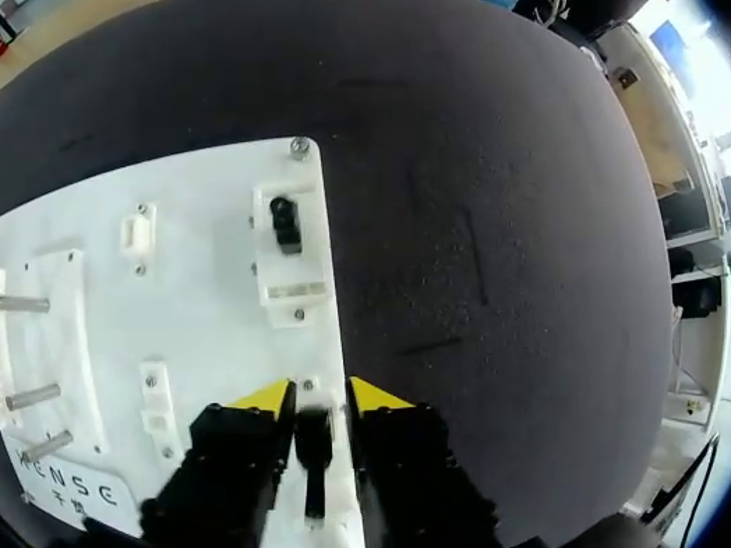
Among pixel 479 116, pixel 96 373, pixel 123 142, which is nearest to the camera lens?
pixel 96 373

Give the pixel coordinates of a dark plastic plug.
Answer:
[310,458]

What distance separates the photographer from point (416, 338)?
14.9 cm

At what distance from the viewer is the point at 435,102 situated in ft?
0.56

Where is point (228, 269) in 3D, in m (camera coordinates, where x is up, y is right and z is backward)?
(0.002, -0.063, -0.125)

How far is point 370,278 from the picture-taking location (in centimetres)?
14.7

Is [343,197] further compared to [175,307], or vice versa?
[343,197]

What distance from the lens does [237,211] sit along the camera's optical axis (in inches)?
5.07

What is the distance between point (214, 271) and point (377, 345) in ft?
0.28

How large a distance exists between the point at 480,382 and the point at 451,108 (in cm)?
17.5

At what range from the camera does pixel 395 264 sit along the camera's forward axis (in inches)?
5.93

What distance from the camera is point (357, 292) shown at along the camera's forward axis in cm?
14.5

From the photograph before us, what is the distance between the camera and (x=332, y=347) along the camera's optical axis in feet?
0.43

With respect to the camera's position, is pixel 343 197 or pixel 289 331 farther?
pixel 343 197

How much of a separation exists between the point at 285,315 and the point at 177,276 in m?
0.06

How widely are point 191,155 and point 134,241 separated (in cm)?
5.5

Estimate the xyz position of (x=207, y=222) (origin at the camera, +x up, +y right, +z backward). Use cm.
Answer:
(2.5, -7.5, -12.5)

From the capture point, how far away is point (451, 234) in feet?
0.52
